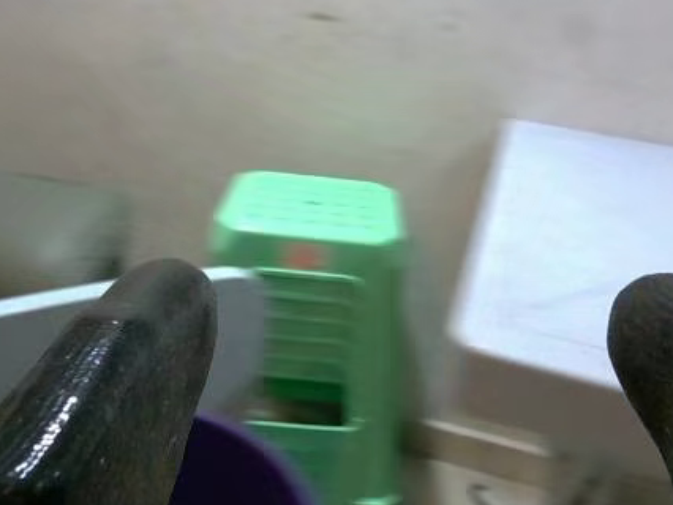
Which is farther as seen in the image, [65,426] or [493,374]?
[493,374]

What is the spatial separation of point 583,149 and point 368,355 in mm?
417

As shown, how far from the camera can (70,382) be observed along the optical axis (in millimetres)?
65

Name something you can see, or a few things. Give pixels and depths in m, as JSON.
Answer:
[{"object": "white tabletop", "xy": [604, 261], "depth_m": 0.492}]

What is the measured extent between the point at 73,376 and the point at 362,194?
934 mm

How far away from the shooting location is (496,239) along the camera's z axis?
1.671ft

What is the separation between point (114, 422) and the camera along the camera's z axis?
0.065 meters

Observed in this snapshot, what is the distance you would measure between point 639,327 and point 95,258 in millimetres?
875

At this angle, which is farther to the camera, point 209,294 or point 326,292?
point 326,292

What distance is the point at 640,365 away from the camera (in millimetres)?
91

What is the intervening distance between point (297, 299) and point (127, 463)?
82.9 centimetres

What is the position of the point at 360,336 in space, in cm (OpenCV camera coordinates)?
(3.7, 12.1, 91.7)

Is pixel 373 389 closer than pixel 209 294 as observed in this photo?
No

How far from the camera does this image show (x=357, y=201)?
967 mm

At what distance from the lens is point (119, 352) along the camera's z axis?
0.232 feet

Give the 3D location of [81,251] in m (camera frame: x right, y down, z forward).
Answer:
(-0.343, -0.001, 0.880)

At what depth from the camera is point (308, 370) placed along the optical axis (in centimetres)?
93.8

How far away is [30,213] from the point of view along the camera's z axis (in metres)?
0.911
